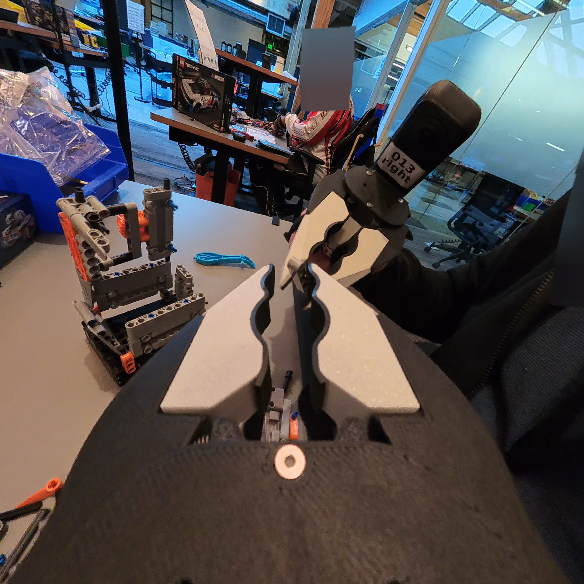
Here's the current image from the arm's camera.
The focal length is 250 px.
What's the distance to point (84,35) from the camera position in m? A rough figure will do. Approximately 2.4 m
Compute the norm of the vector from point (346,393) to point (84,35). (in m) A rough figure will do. Approximately 3.9 m
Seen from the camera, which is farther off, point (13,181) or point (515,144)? Point (515,144)
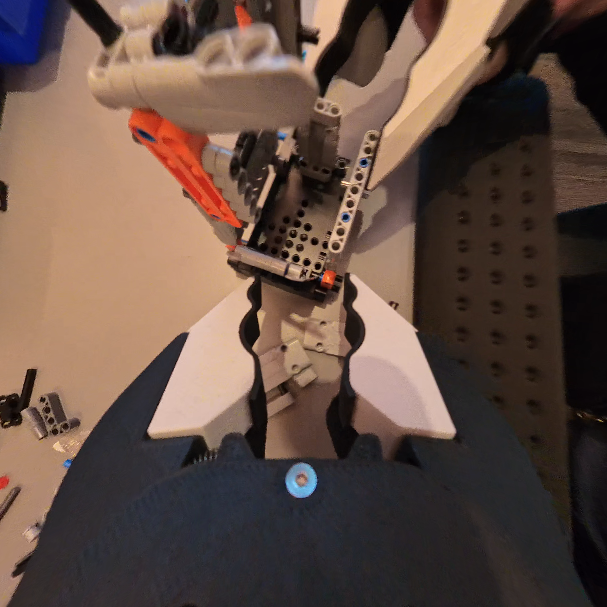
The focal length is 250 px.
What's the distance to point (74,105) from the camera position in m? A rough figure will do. Approximately 0.2 m
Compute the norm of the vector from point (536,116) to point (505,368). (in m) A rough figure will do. Approximately 0.2 m
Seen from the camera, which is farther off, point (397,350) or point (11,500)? Point (11,500)
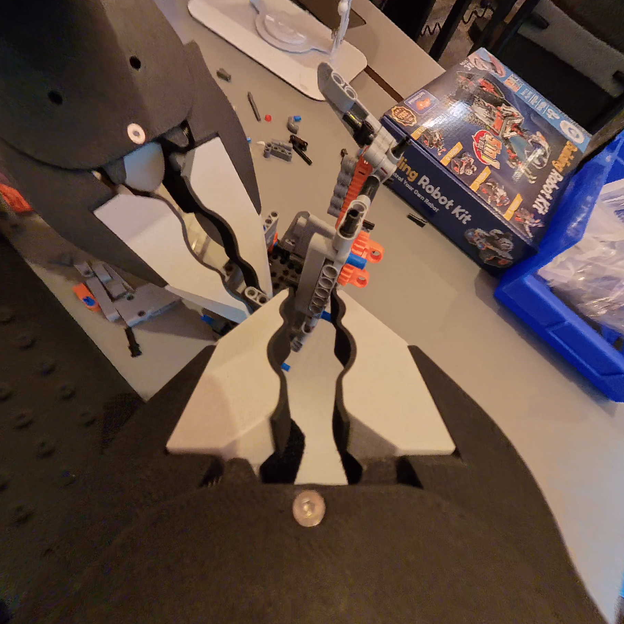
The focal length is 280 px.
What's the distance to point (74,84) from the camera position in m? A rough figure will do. Approximately 0.1 m
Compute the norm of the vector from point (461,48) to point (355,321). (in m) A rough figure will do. Approximately 3.3 m
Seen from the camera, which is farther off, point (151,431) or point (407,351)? Point (407,351)
